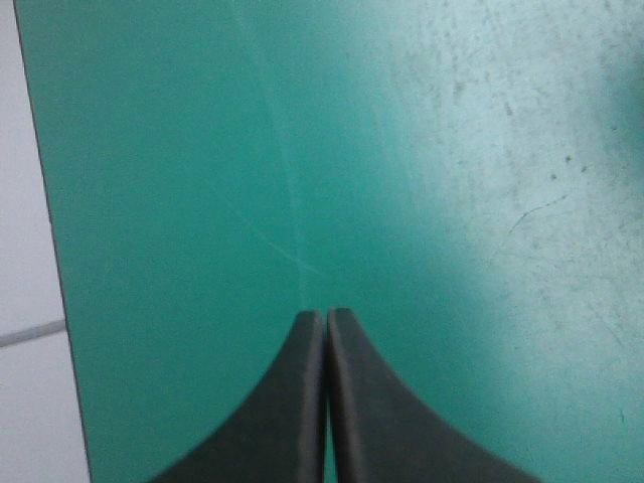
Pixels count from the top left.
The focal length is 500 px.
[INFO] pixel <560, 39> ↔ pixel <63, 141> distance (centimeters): 36.2
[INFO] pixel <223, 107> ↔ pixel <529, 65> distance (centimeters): 20.6
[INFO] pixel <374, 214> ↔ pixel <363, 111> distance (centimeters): 7.0
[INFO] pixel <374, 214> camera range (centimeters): 32.7
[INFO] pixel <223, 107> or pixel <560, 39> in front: pixel <560, 39>
